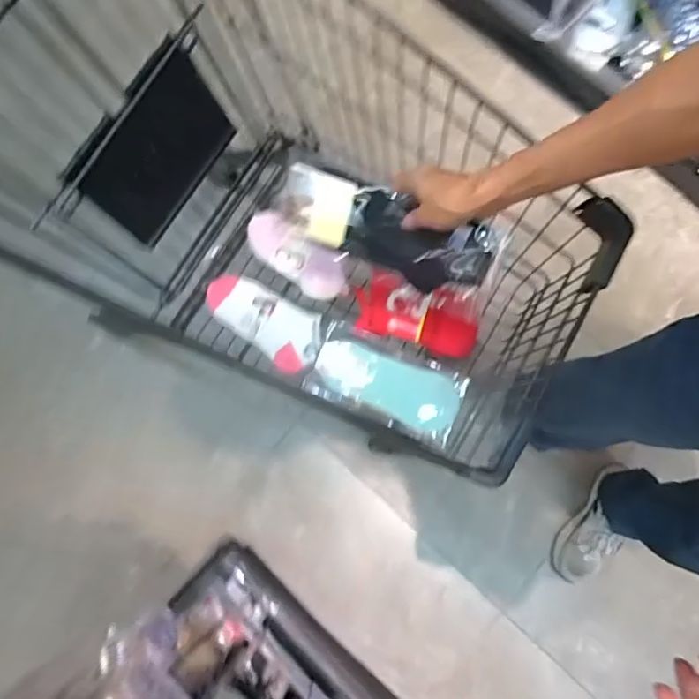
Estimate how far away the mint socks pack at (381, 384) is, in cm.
76.1
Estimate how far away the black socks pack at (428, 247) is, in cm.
60.7
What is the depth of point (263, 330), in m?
0.764
